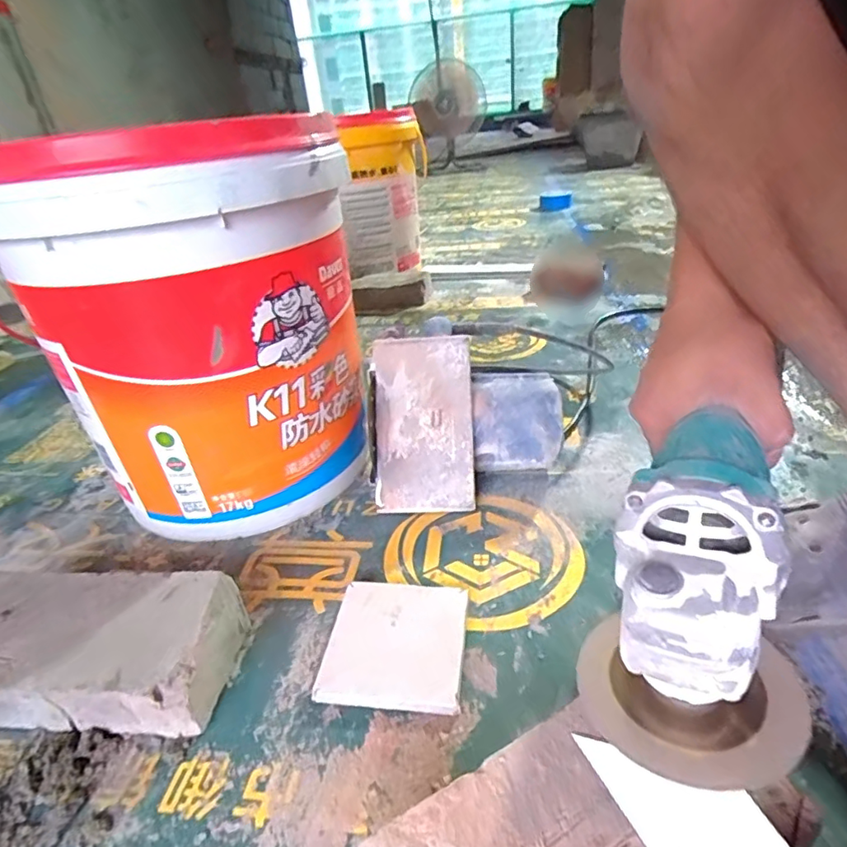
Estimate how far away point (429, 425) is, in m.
0.528
